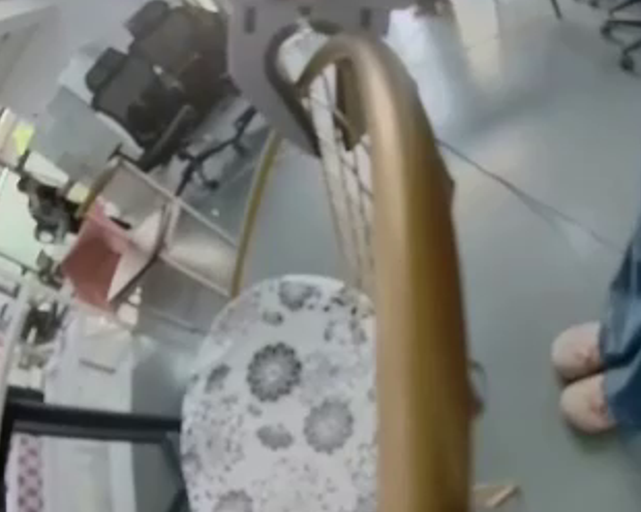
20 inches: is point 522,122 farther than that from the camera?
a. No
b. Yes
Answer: b.
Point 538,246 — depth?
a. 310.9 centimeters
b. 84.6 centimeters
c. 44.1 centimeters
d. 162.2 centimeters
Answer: b.
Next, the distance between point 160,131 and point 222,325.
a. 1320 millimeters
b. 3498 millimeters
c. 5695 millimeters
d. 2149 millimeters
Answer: d.
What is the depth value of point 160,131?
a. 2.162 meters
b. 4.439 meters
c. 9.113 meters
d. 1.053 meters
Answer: a.
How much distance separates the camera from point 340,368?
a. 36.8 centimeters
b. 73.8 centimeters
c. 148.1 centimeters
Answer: a.
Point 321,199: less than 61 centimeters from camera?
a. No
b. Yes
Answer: a.
